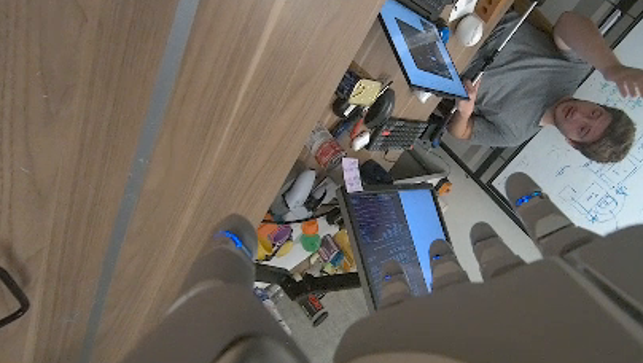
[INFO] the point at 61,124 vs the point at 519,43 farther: point at 519,43
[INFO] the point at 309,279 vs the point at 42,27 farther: point at 309,279
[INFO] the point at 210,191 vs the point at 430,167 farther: point at 430,167
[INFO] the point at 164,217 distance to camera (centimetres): 56
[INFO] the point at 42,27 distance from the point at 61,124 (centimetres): 9
